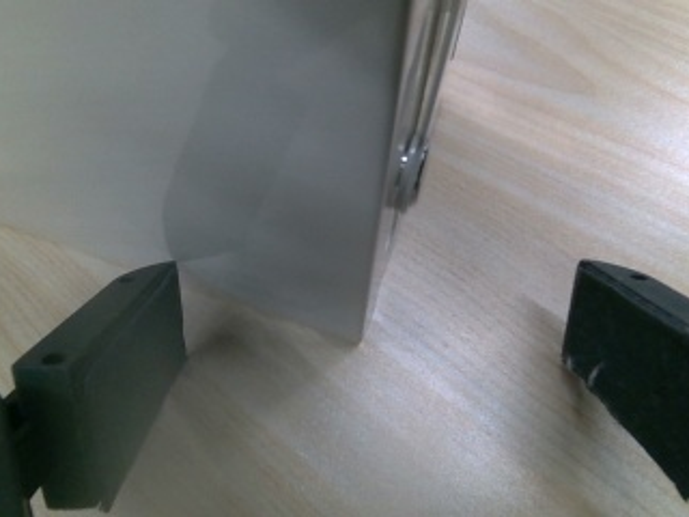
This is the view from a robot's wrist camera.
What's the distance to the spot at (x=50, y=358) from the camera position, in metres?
0.06 metres
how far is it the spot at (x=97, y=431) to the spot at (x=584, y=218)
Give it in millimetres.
117 millimetres
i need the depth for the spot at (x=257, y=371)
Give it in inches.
4 inches
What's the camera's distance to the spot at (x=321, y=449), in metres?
0.09 metres
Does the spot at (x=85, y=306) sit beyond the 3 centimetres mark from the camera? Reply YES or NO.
YES
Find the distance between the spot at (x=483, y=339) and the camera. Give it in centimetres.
11 centimetres
